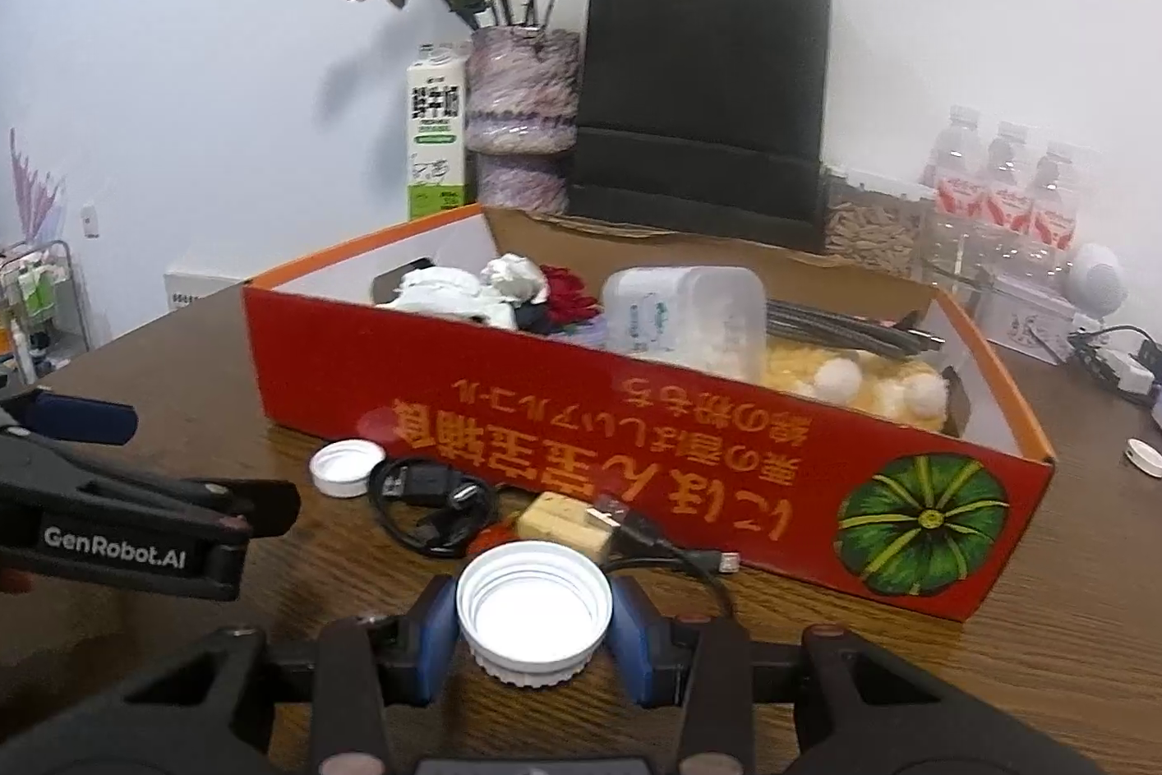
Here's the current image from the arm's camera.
I'm curious how wide the small white cap @ 347,469 is. [centimetres] Number only.
Answer: 2.9
distance camera the red cardboard box
[centimetres] Number only.
Answer: 21.6
Compare the large white bottle cap @ 534,605 with the pale yellow block: which one is closer to the camera?
Answer: large white bottle cap
